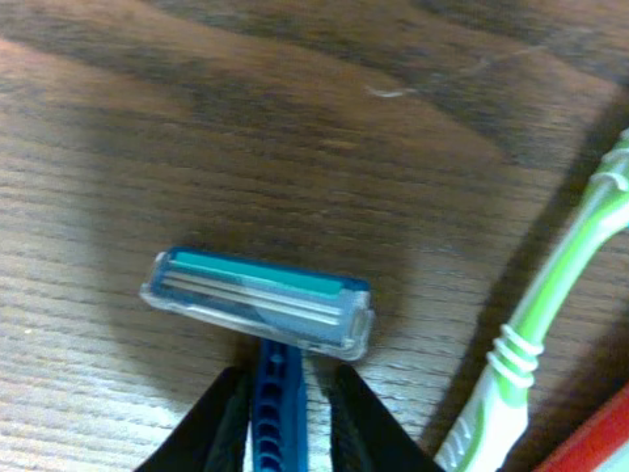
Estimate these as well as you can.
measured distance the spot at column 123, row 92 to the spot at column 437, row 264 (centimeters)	7.0
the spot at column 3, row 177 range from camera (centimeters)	7.9
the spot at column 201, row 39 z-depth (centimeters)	7.4
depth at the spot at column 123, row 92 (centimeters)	7.6
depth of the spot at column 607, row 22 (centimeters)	7.9
